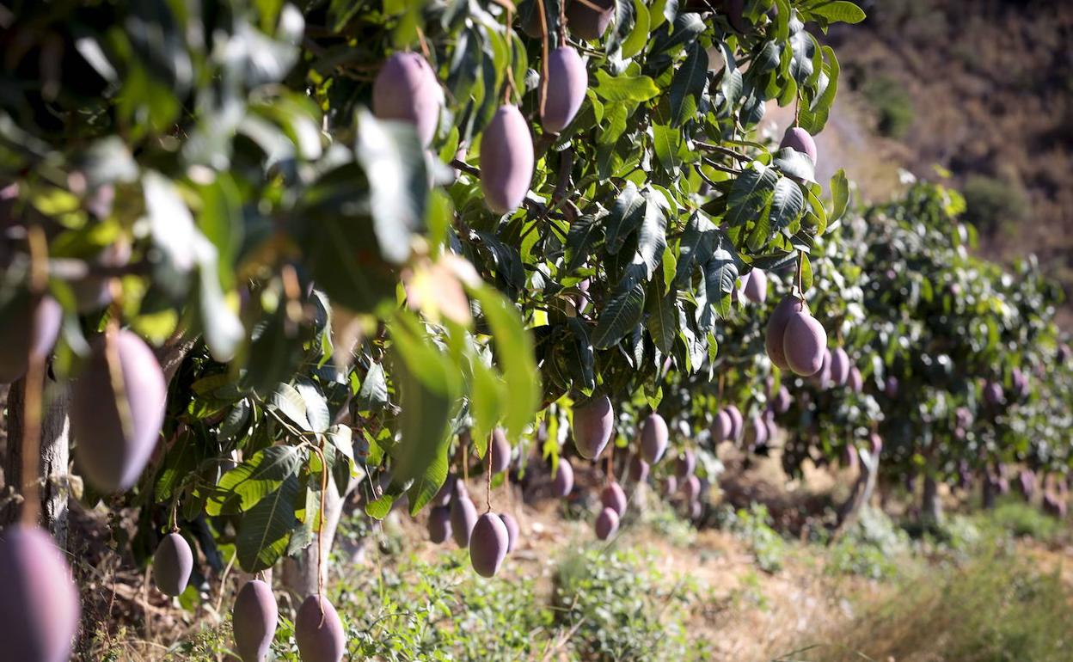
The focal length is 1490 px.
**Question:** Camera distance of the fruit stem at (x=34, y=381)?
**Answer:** 1.21 metres or so.

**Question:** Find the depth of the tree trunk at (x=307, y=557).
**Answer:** It's roughly 2.70 metres from the lens.

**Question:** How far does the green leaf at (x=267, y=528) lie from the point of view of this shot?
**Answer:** About 1.75 metres from the camera.

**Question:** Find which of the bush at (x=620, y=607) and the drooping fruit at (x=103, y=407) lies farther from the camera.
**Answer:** The more distant is the bush.

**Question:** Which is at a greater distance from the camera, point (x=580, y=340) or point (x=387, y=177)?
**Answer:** point (x=580, y=340)

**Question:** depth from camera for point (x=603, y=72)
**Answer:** I'd estimate 1.80 metres.

